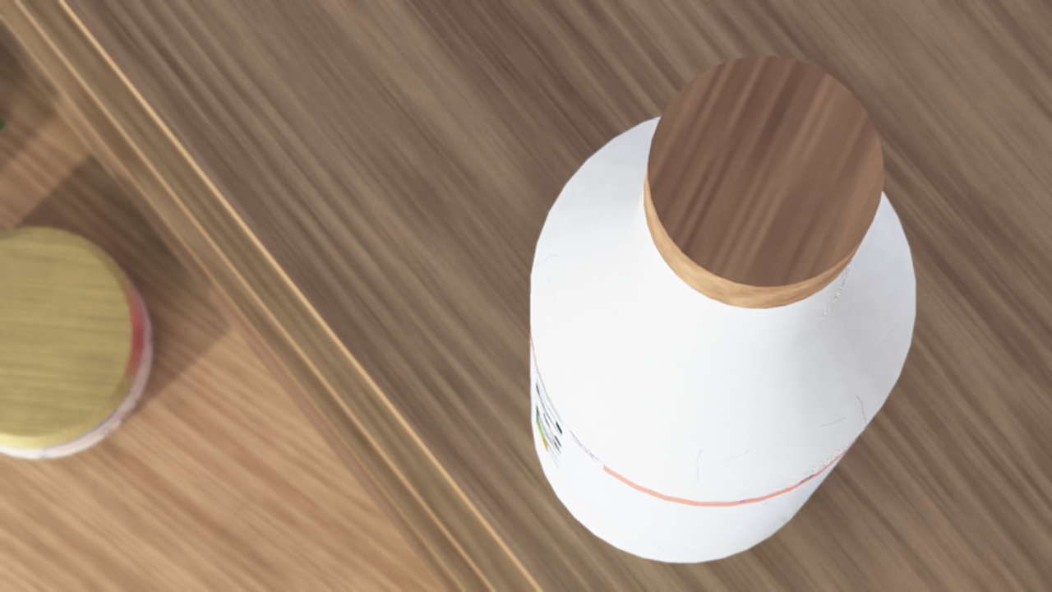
front-most of the spot at <251, 286>, the bottle at <717, 312>: bottle at <717, 312>
nearer item, the spot at <278, 196> vs the spot at <279, 374>: spot at <278, 196>
depth to the spot at <49, 383> (mm): 1191
more distant: the spot at <107, 287> or the spot at <735, 244>: spot at <107, 287>
the spot at <255, 263> z-depth (mm): 830
